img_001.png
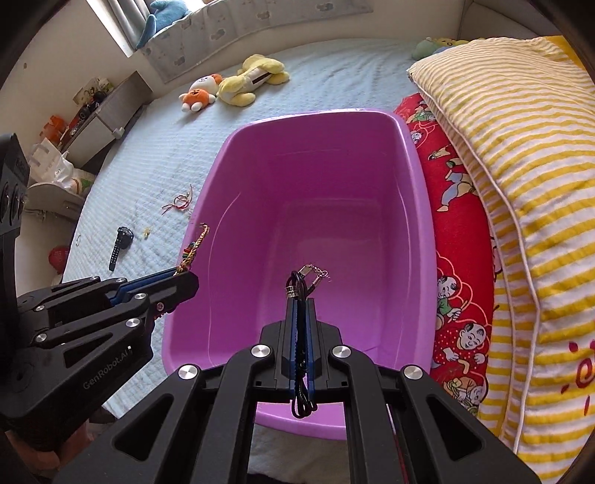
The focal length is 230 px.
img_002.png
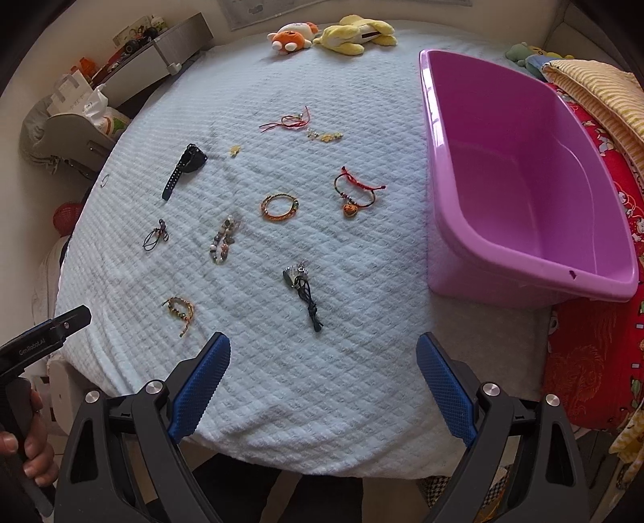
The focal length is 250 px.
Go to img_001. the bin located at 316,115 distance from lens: 26.8cm
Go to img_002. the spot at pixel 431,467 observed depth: 22.9cm
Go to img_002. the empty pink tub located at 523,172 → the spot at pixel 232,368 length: 60.4cm
